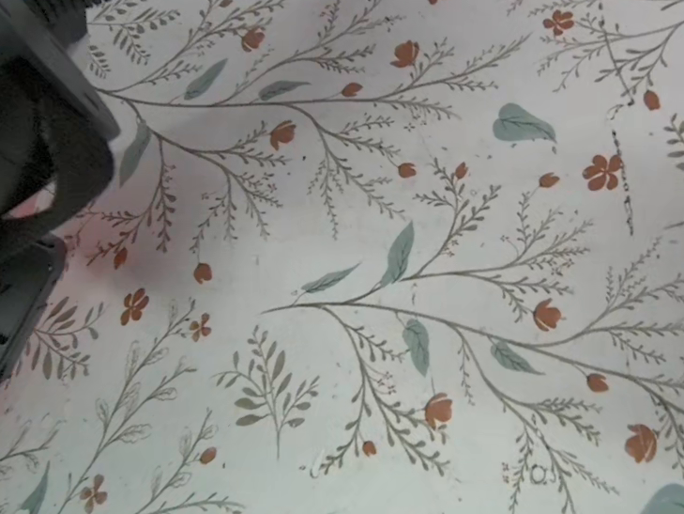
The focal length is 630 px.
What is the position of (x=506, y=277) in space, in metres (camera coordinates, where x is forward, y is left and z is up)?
(0.247, -0.067, -0.008)

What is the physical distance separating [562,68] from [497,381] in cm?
13.4

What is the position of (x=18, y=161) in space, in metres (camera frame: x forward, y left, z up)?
(0.161, 0.065, 0.020)

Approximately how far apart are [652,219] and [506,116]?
8.4cm

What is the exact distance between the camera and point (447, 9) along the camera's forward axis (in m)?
0.316

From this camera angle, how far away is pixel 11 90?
0.506ft

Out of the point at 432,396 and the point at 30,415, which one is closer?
the point at 432,396

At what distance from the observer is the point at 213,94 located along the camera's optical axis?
0.385m

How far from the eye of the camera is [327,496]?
0.258 metres

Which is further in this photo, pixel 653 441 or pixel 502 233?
pixel 502 233

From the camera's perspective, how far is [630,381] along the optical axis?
206 mm

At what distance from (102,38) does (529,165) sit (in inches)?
12.60

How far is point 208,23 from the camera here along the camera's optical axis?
413 millimetres

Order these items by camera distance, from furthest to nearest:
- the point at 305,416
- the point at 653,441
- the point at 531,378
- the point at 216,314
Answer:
the point at 216,314, the point at 305,416, the point at 531,378, the point at 653,441

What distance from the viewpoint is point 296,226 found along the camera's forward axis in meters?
0.317

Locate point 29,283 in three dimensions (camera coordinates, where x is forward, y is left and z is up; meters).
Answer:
(0.260, 0.100, -0.007)

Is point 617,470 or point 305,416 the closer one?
point 617,470

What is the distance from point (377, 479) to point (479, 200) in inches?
4.37

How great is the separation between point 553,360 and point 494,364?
23mm

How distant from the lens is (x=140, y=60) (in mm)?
433

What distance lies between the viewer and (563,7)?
27.7 cm

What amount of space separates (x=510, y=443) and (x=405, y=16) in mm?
212

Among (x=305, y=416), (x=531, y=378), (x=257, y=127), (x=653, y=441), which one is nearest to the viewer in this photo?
(x=653, y=441)
